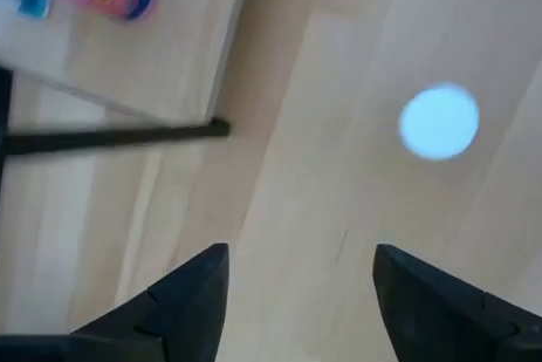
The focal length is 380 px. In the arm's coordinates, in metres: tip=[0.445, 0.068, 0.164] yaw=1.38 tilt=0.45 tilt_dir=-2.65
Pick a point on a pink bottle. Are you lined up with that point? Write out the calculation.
Pink bottle: at (122, 5)
Spot straight below the gripper: (351, 225)
Gap right in the picture ≈ -0.117 m
Gap up in the picture ≈ 0.128 m
Picture right, in the arm's axes = (cos(yaw), sin(yaw)) = (cos(1.38), sin(1.38)) = (0.190, 0.982)
Picture up, in the arm's axes = (-sin(yaw), cos(yaw)) = (-0.982, 0.190)
Move = gap right * picture right + gap up * picture up = -0.117 * (0.190, 0.982) + 0.128 * (-0.982, 0.190) = (-0.148, -0.091) m
New position = tip + move = (0.445, 0.068) + (-0.148, -0.091) = (0.297, -0.023) m
Length of the move = sqrt((-0.148)^2 + (-0.091)^2) = 0.174 m
Lined up (within 0.02 m)? 0.174 >= 0.02, so no
